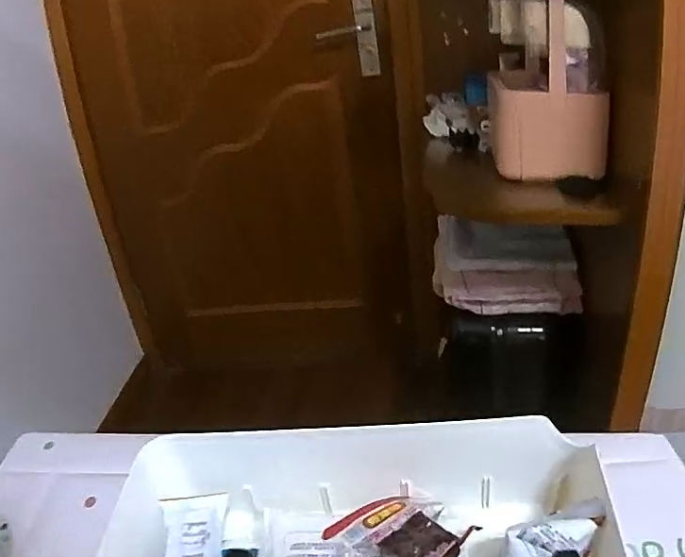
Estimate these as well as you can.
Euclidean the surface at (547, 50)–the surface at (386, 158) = 0.6 meters
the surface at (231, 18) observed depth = 1.3 meters
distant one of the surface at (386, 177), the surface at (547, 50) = The surface at (386, 177)
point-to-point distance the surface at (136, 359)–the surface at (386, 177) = 0.9 meters
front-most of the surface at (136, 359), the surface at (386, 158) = The surface at (386, 158)
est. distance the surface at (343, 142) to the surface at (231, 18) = 0.4 meters
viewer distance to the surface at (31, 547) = 0.4 meters
